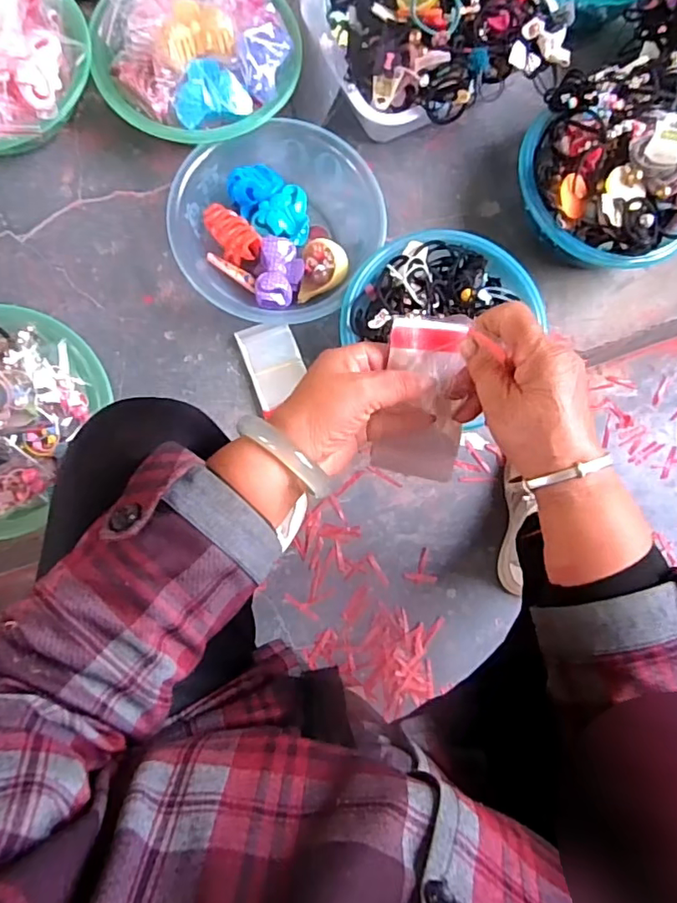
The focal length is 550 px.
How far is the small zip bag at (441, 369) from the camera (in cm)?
40.0
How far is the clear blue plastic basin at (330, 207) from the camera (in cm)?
65.2
